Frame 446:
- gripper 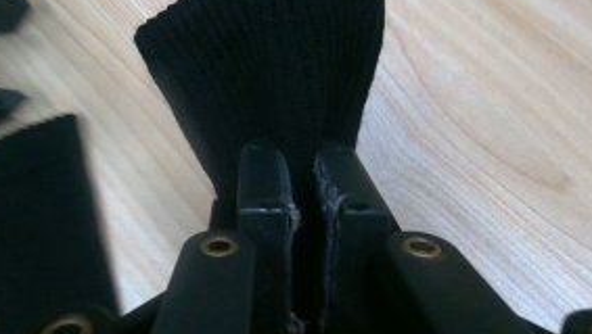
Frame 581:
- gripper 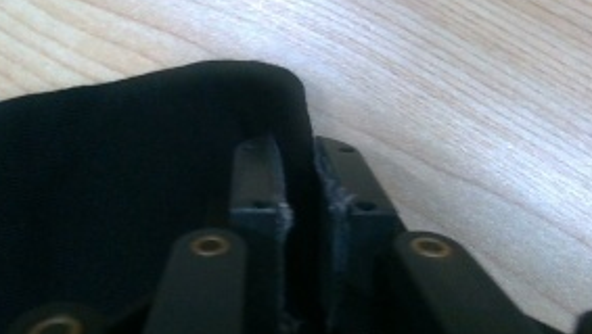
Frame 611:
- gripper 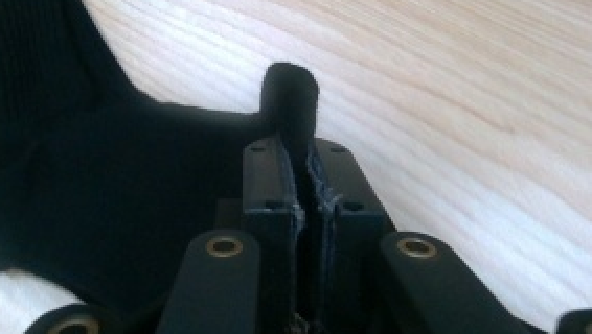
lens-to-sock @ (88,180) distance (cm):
17.8
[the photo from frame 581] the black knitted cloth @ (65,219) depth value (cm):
9.3
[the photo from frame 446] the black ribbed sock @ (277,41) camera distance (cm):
9.4
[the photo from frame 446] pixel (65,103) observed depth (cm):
18.4
